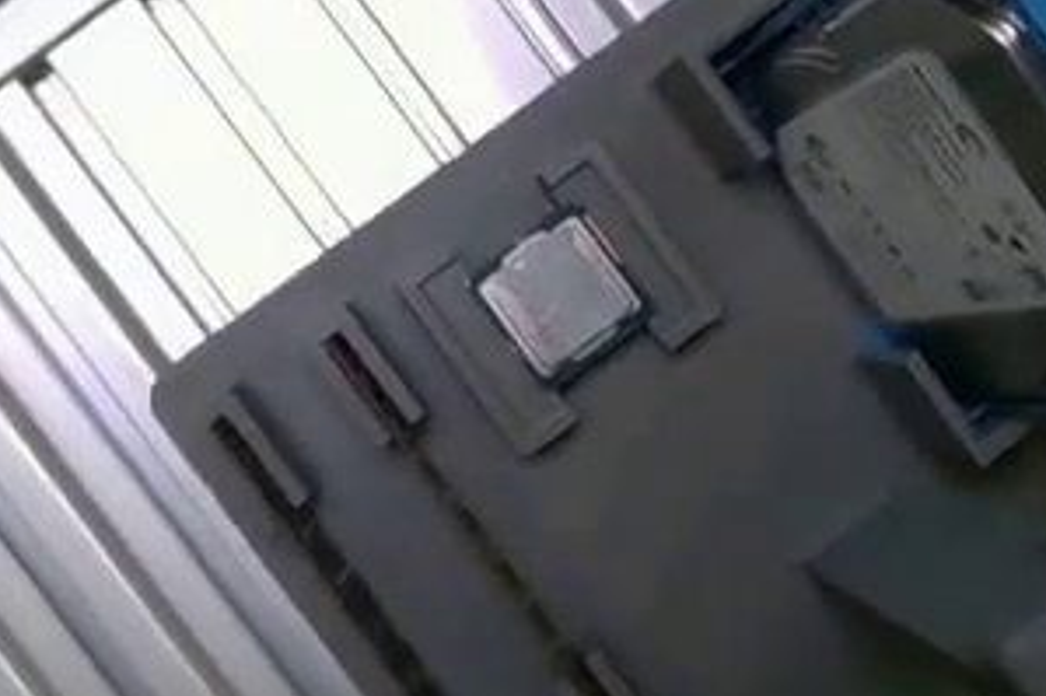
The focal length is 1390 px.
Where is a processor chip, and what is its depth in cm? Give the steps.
Location: (557, 295)
Edges: (524, 243), (596, 351)
Size in pixels = √((596 − 524)² + (351 − 243)²) = 130 px
True size ≈ 3.4 cm
Depth = focal length × true size / size in pixels = 1390 × 3.4 / 130 = 36.4 cm
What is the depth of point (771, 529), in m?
0.371
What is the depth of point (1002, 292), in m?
0.288
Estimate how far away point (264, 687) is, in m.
0.378
